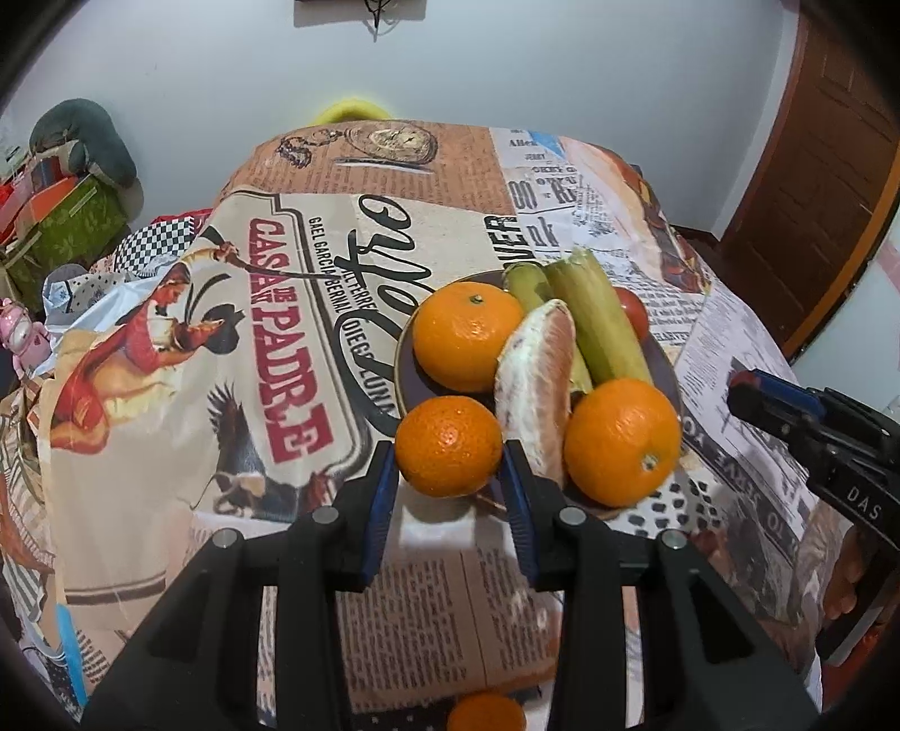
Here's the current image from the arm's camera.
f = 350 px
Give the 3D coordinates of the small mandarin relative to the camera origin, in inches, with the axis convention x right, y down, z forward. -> 0.0, 1.0, 4.1
